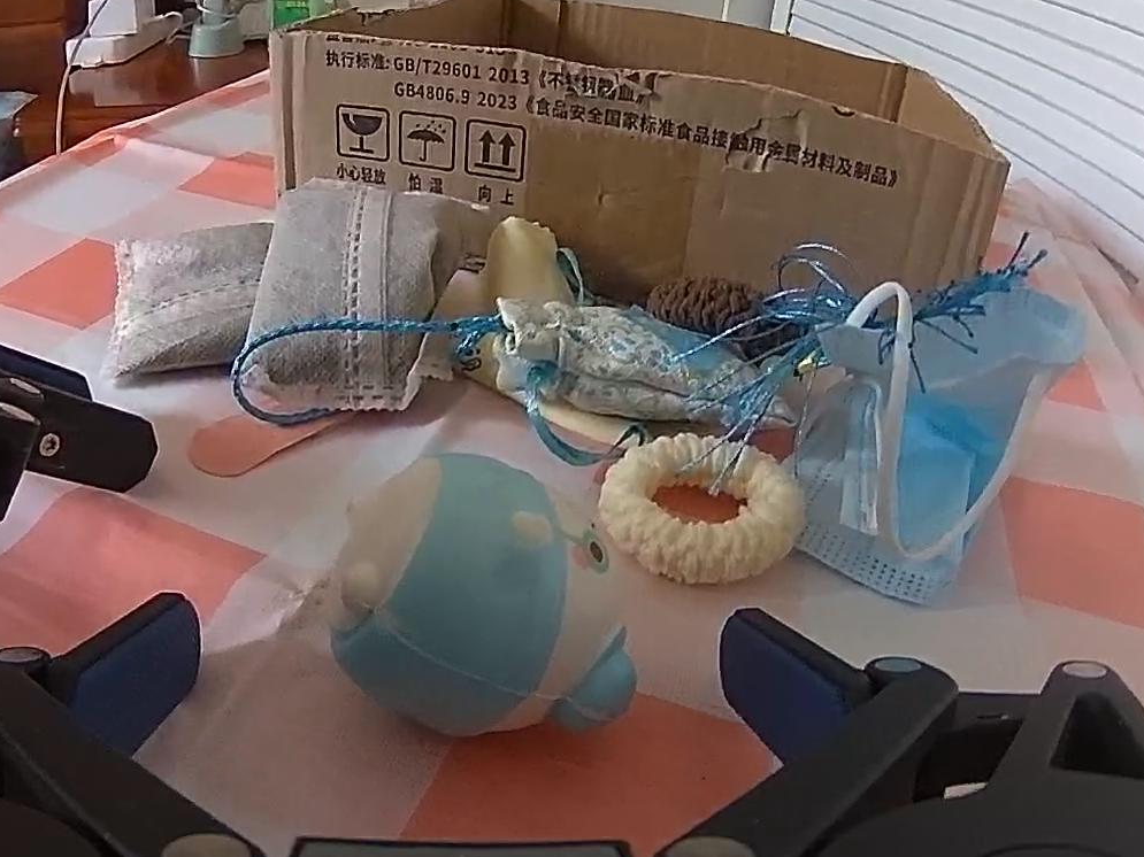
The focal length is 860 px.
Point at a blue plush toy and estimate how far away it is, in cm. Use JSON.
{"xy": [480, 601], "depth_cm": 12.1}
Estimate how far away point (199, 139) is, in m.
0.41
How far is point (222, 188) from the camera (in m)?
0.36
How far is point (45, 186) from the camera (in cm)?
35.0
